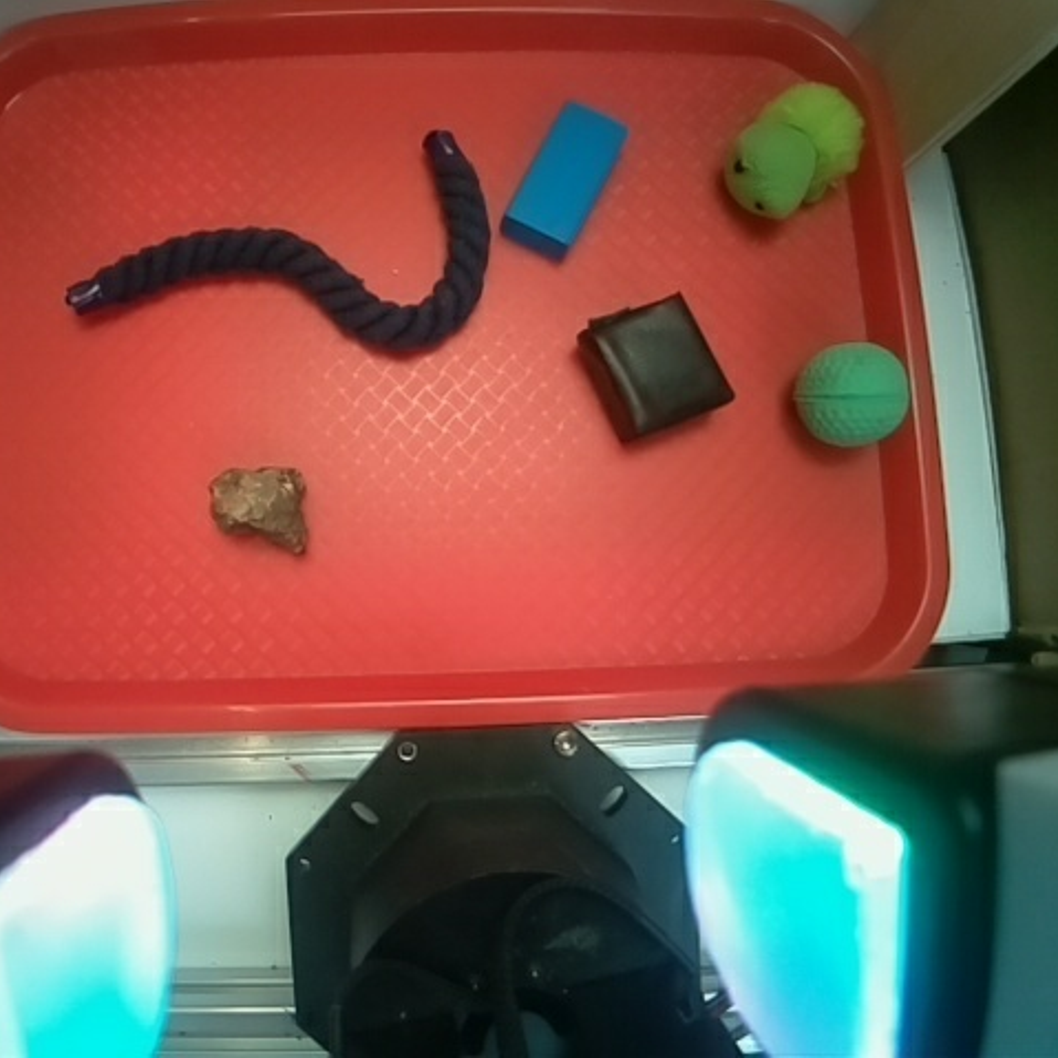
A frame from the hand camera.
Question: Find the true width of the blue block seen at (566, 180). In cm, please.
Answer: 3 cm.

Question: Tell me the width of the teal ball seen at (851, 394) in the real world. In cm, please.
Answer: 4 cm.

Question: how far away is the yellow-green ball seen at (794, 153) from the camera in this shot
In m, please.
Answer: 0.27 m.

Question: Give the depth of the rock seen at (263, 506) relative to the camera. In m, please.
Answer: 0.27 m.

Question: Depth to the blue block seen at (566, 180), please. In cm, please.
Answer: 29 cm.

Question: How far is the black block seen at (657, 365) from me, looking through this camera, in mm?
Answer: 269 mm.

